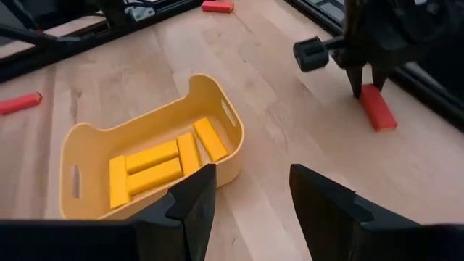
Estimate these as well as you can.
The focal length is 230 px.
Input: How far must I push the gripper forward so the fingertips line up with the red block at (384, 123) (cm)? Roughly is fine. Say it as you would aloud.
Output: Eighteen centimetres.
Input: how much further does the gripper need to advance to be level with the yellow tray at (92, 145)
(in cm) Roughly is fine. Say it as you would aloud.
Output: Eighteen centimetres.
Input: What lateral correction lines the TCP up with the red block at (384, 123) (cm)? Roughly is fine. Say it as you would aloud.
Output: Right by eighteen centimetres.
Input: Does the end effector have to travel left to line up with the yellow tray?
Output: Yes.
